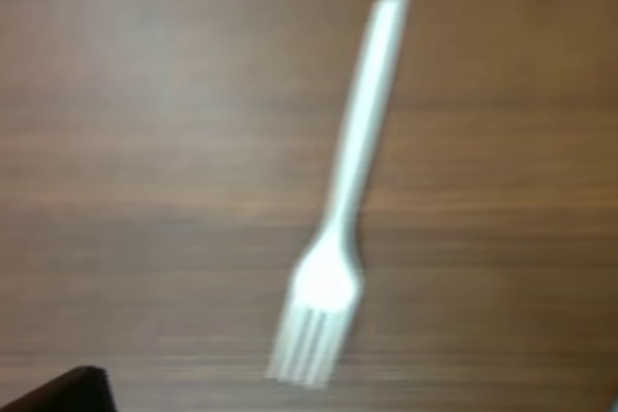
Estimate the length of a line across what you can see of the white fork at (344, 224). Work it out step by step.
True size ≈ 17.3 cm
Edge pixels: (297, 384), (408, 10)
Apparent size = √((408 − 297)² + (384 − 10)²) = 390 px
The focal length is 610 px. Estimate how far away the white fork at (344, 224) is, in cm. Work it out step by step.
Distance from the camera = focal length × true size / apparent size = 610 × 17.3 / 390 = 27.1 cm
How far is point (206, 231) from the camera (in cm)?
27.7
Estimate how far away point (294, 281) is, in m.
0.273
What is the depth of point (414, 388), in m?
0.270
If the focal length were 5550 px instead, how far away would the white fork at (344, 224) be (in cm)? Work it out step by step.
Distance from the camera = focal length × true size / apparent size = 5550 × 17.3 / 390 = 246.2 cm
